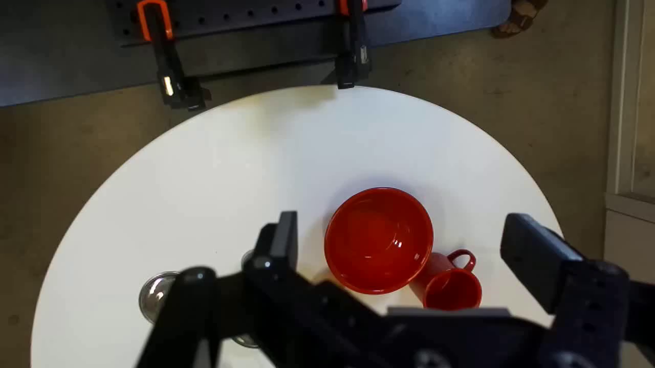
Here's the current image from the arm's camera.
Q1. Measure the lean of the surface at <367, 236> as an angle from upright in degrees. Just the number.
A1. 89

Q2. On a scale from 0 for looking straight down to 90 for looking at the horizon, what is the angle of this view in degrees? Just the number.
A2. 14

